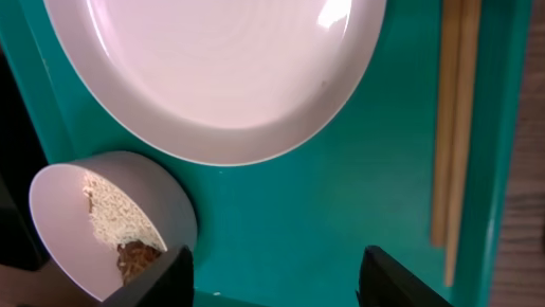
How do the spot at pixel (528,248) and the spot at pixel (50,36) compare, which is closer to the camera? spot at pixel (528,248)
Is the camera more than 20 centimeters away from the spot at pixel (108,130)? yes
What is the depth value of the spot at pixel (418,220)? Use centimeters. 19.2
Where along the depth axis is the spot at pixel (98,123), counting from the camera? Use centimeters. 24.8
